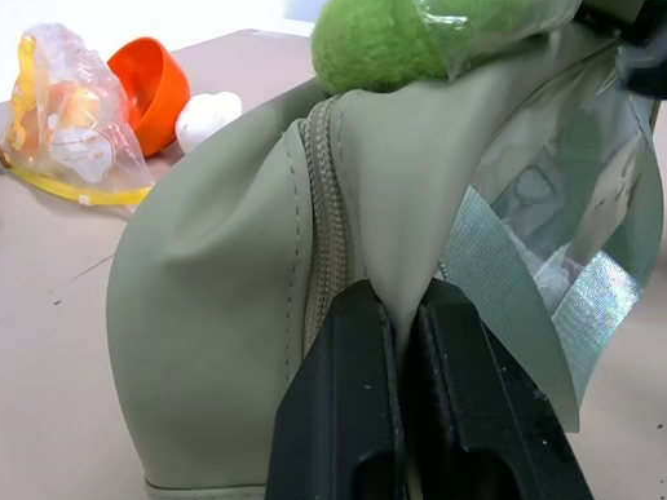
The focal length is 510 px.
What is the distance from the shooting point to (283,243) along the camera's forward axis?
3.91 inches

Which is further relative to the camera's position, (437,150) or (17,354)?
(17,354)

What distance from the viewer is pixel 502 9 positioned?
103 mm

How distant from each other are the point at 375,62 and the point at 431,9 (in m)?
0.015

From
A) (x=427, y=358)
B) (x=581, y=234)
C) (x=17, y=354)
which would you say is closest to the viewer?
(x=427, y=358)

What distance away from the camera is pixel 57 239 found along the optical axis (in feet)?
1.203

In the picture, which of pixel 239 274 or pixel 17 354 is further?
pixel 17 354

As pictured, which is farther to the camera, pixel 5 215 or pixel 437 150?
pixel 5 215

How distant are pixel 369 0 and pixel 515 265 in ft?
0.212

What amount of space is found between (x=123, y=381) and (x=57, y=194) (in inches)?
12.95

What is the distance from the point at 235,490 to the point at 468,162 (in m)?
0.087

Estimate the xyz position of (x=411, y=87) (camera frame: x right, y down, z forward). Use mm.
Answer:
(16, -34, 106)

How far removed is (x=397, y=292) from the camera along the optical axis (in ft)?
0.269

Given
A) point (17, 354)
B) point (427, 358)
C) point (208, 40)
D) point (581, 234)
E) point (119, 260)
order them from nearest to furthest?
point (427, 358)
point (119, 260)
point (581, 234)
point (17, 354)
point (208, 40)

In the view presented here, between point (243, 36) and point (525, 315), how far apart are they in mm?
835

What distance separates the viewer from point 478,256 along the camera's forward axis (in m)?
0.108

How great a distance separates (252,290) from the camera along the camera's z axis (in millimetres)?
103

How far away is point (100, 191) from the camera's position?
1.182ft

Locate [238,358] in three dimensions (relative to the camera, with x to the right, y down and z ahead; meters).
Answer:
(-0.020, 0.023, 0.106)

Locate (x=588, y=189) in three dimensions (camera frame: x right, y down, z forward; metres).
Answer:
(0.088, -0.021, 0.172)

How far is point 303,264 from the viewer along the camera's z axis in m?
0.100

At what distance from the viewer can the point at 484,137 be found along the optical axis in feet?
0.327
